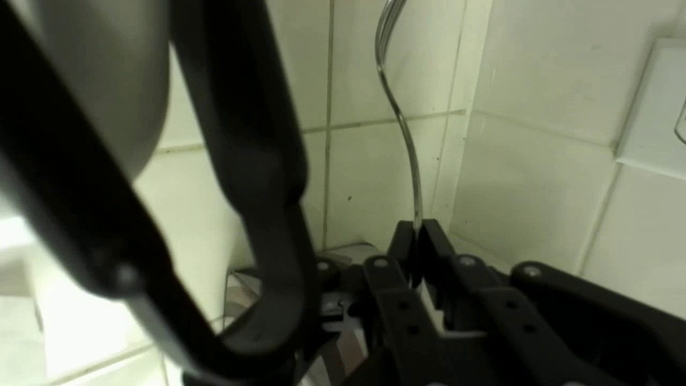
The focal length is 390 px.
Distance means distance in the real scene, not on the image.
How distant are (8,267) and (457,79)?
29.1cm

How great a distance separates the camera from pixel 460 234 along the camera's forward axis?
368mm

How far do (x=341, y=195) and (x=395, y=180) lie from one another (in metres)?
0.051

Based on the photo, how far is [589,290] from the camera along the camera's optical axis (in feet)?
0.347

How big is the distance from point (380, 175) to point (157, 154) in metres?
0.153

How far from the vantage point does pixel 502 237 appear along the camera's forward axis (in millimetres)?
332

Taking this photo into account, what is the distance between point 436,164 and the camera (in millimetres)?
326

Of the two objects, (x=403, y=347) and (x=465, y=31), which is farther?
(x=465, y=31)

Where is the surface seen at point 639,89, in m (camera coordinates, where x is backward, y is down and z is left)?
(-0.234, -0.063, -0.175)

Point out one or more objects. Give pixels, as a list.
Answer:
- fork (398, 112)

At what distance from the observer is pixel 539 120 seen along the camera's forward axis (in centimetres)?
28.4

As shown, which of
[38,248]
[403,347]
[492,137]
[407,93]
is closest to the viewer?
[403,347]

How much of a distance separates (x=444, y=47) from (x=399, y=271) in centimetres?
21.1

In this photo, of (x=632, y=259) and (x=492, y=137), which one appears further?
(x=492, y=137)

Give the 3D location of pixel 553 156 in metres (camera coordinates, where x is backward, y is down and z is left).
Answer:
(-0.283, -0.028, -0.149)

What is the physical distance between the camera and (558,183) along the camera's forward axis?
285 millimetres

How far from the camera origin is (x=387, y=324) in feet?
0.287

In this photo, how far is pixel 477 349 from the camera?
0.287 feet
